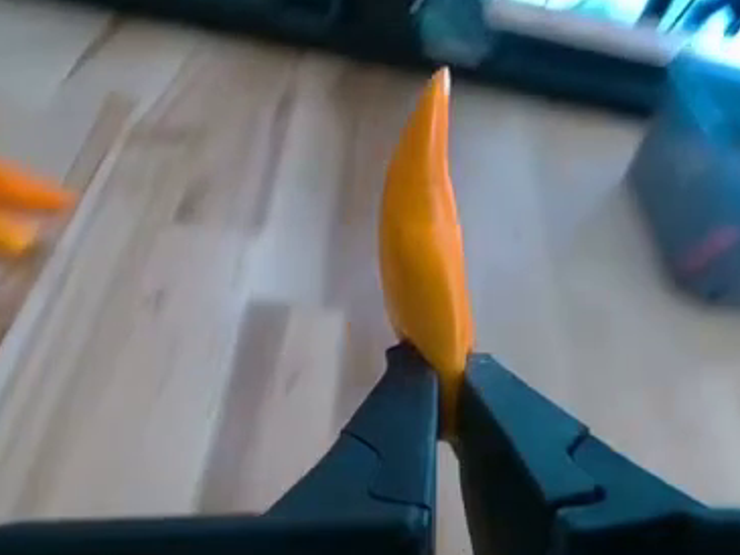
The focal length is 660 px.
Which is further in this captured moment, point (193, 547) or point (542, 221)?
point (542, 221)

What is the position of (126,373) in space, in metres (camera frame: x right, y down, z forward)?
(-0.095, 0.038, 0.261)

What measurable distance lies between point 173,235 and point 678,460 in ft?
0.816

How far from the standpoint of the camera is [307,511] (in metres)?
0.059

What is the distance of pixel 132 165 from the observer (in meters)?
0.342

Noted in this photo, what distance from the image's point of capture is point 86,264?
29.3 cm

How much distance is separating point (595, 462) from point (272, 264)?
0.257m

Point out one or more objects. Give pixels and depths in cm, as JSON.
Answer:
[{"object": "carrot", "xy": [424, 256], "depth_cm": 10.6}]

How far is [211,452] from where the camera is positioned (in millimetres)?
245

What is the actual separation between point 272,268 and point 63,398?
105 millimetres

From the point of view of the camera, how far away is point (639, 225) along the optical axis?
15.27 inches

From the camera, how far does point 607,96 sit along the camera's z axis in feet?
1.528

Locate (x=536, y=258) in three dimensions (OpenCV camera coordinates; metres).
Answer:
(0.090, -0.010, 0.351)

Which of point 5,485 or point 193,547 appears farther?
point 5,485

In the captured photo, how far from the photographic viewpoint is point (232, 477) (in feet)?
0.787

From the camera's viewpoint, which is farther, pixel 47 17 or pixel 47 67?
pixel 47 17

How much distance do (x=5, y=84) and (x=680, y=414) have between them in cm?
38.9

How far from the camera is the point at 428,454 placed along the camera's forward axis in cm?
7.0
